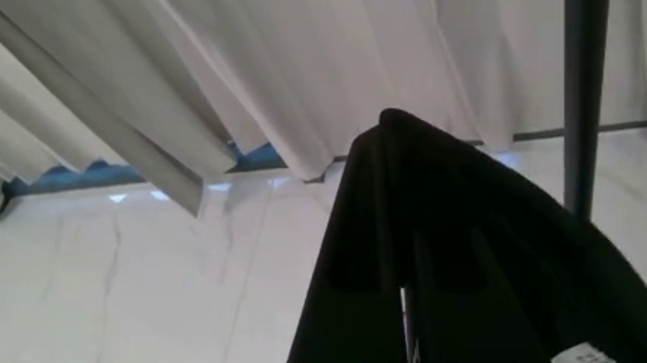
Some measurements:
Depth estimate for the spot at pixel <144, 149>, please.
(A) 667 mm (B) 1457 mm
(B) 1457 mm
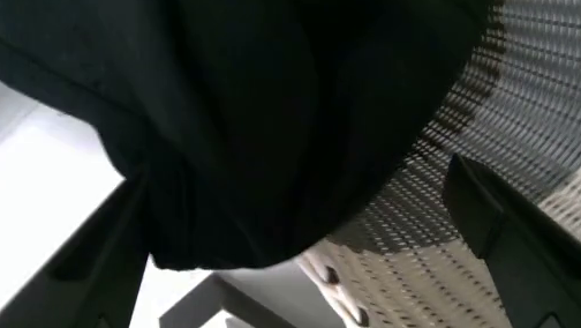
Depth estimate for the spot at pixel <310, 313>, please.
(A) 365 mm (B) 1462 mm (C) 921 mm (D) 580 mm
(C) 921 mm
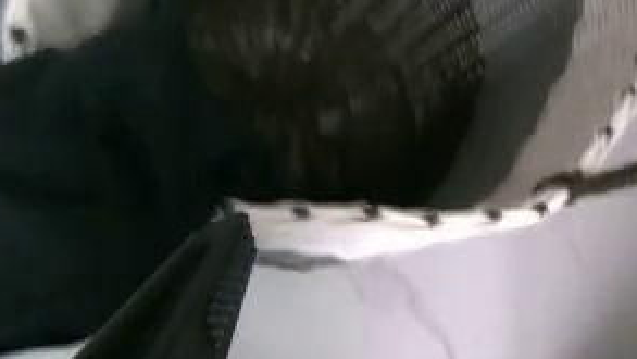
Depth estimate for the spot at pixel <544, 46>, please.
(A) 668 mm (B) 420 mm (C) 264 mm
(A) 668 mm
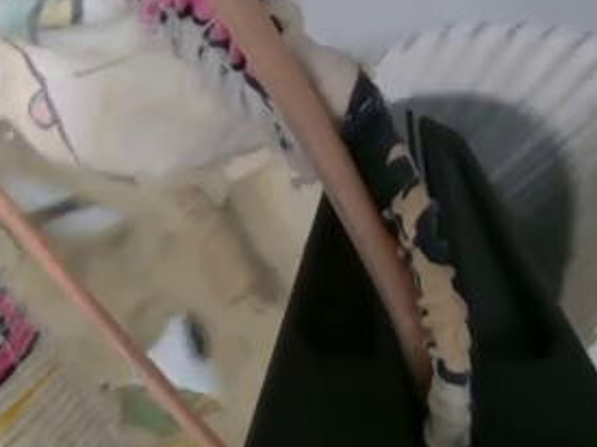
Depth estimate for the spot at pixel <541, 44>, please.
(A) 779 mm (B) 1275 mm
(A) 779 mm
